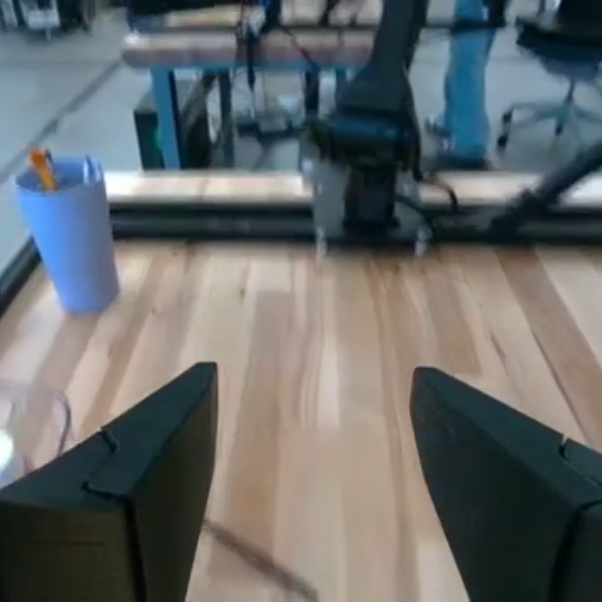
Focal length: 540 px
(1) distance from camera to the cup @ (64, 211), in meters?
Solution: 0.460 m
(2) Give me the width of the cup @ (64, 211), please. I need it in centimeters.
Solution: 6.6 cm
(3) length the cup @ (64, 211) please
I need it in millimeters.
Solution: 144 mm
